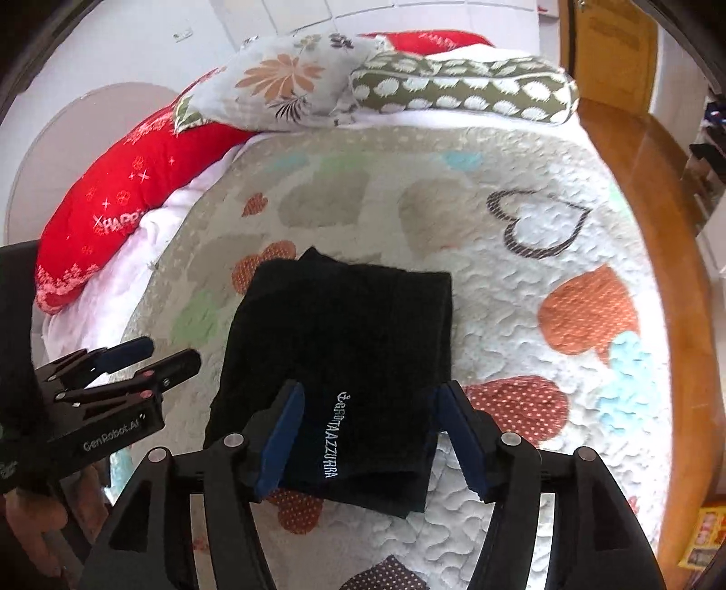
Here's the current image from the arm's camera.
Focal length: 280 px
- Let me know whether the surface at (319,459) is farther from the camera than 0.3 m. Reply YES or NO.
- NO
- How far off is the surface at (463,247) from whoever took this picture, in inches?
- approx. 9.9 in
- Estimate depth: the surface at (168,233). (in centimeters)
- approx. 45.0 cm
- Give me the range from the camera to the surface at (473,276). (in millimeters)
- approx. 235 mm
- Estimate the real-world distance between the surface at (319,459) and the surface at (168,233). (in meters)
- approx. 0.551 m
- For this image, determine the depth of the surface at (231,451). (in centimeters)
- approx. 6.7 cm
